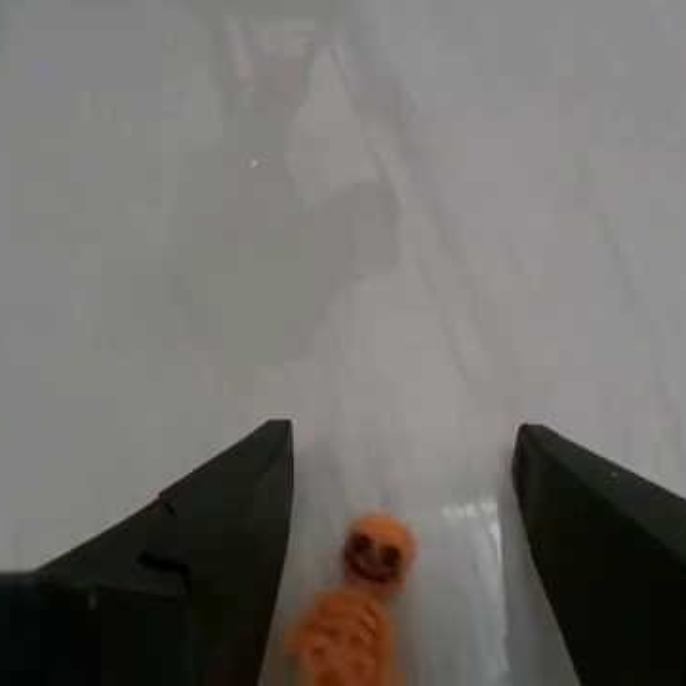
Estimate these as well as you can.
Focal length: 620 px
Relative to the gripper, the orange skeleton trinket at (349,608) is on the left.
